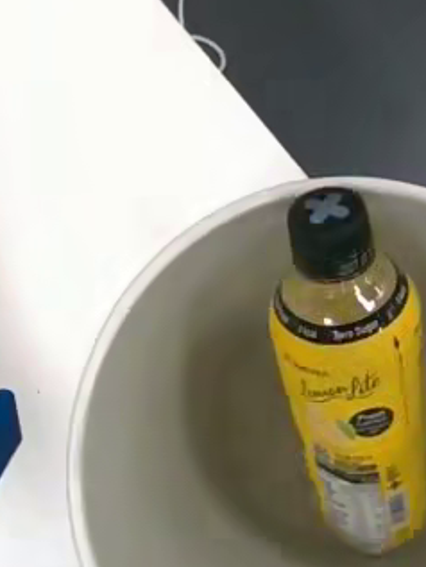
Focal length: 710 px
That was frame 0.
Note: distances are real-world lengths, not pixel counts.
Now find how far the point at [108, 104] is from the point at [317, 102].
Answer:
820 mm
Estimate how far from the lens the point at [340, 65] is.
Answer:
1294 mm
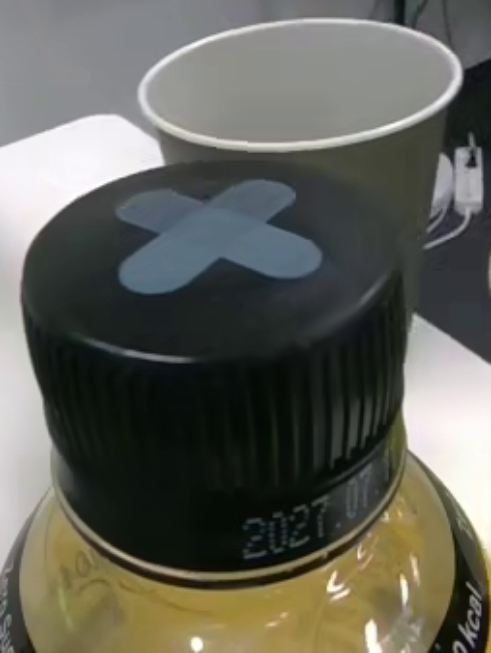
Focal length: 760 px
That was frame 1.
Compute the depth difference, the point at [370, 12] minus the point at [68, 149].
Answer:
1360 mm
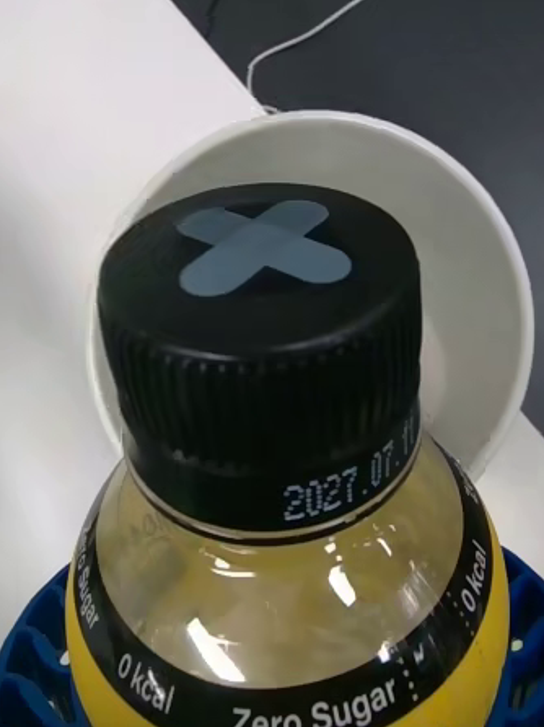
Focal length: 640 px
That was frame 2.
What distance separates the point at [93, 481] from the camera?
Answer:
552 mm
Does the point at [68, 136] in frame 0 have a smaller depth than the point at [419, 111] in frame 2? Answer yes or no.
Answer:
Yes
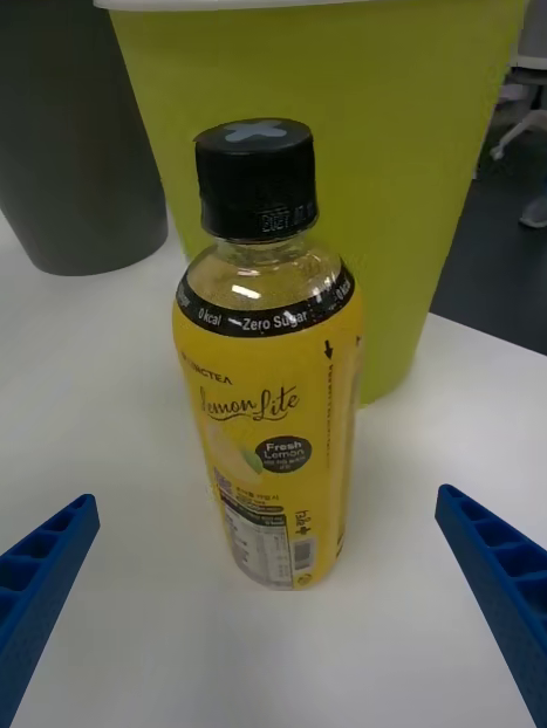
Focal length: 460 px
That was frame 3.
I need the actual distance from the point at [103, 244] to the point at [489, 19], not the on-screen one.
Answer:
382 mm
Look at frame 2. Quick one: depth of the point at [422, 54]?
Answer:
1323 mm
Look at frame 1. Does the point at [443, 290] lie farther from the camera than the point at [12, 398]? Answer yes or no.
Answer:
Yes
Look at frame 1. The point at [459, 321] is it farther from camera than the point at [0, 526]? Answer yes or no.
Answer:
Yes
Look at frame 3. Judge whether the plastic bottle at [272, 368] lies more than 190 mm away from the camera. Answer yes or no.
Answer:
No
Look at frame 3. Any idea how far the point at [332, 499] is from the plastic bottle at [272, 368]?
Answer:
82 mm
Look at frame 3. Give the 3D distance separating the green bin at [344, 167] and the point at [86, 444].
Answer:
237 mm
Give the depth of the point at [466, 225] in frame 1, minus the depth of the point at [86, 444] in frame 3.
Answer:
1779 mm
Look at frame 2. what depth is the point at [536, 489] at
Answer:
472 mm
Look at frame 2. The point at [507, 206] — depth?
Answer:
1241 mm
